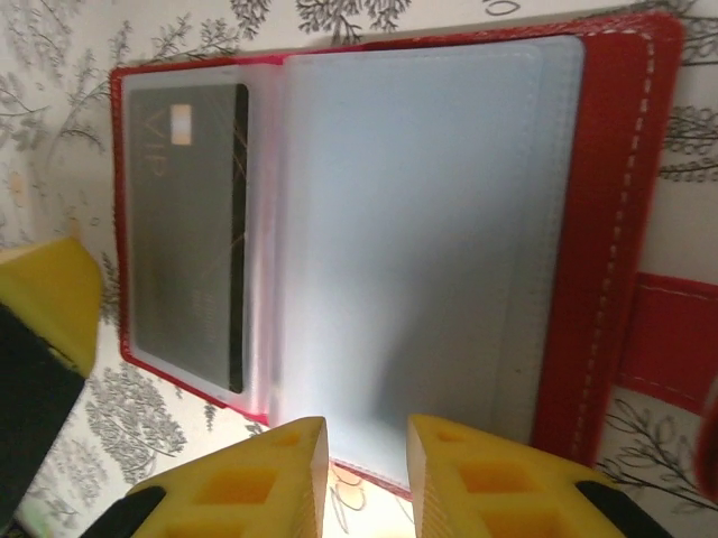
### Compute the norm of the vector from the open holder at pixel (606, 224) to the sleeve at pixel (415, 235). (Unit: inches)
Just about 1.4 inches.

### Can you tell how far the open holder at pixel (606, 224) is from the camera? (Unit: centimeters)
Maybe 7.7 centimeters.

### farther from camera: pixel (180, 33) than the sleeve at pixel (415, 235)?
Yes.

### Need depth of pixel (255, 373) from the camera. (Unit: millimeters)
Around 126 millimeters.

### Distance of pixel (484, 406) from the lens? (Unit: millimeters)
That's 93 millimeters.

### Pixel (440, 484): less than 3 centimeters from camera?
No.

